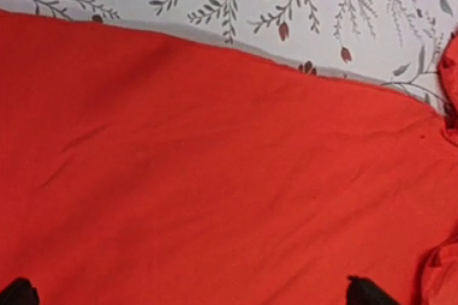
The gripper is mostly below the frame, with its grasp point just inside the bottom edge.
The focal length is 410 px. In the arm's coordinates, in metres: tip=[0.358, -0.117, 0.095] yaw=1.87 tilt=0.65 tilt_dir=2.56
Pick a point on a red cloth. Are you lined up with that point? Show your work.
Red cloth: at (189, 196)
Spot straight below the gripper: (87, 204)
Error right in the image ≈ 0.052 m
Error up in the image ≈ -0.002 m
Image right, in the arm's axes = (cos(yaw), sin(yaw)) = (cos(1.87), sin(1.87)) = (-0.295, 0.956)
Image up, in the arm's axes = (-sin(yaw), cos(yaw)) = (-0.956, -0.295)
Move = error right × image right + error up × image up = 0.052 × (-0.295, 0.956) + (-0.002) × (-0.956, -0.295) = (-0.013, 0.050) m
Target = tip + move = (0.358, -0.117) + (-0.013, 0.050) = (0.345, -0.067) m
Distance to move = √((-0.013)² + 0.050²) = 0.052 m
Lined up (within 0.02 m)? 0.052 ≥ 0.02, so no
